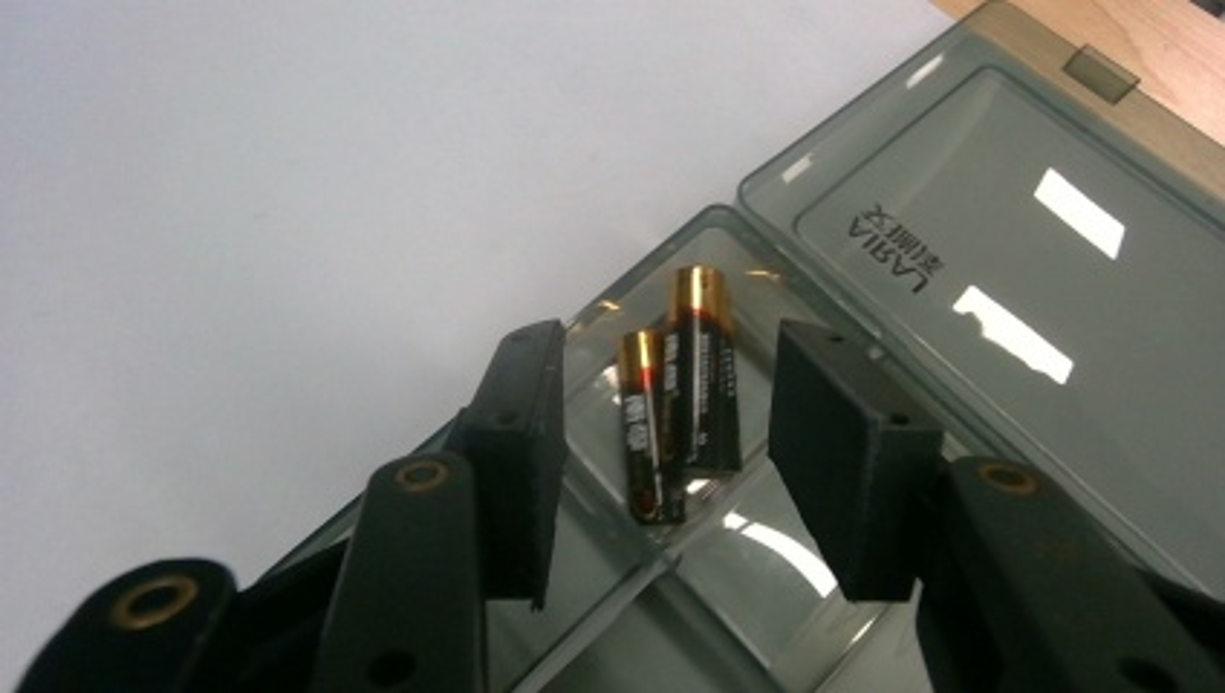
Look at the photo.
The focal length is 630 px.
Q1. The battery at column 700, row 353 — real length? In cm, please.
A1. It's 5.3 centimetres long.

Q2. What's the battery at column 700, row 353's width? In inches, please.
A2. 0.7 inches wide.

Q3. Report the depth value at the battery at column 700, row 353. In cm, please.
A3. 15.7 centimetres from the camera.

